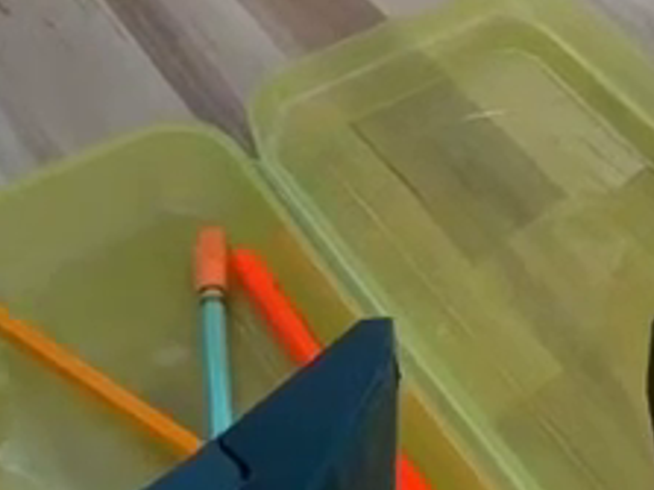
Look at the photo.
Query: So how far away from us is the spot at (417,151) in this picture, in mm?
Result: Around 347 mm.
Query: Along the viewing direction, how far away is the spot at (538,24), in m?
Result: Around 0.372 m.
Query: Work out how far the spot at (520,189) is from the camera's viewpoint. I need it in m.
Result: Around 0.333 m.
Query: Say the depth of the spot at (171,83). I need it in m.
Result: Around 0.381 m.
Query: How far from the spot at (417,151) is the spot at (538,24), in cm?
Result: Around 7.9 cm.
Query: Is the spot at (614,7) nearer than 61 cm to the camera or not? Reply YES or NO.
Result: YES.
